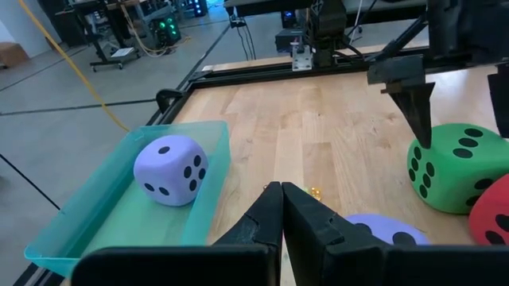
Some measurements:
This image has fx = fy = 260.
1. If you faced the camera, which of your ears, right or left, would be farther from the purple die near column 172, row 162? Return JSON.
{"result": "left"}
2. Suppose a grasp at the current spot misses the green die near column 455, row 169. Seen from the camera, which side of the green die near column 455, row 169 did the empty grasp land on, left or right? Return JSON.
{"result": "left"}
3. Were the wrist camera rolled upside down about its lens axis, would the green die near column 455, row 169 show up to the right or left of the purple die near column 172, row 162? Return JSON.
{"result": "left"}
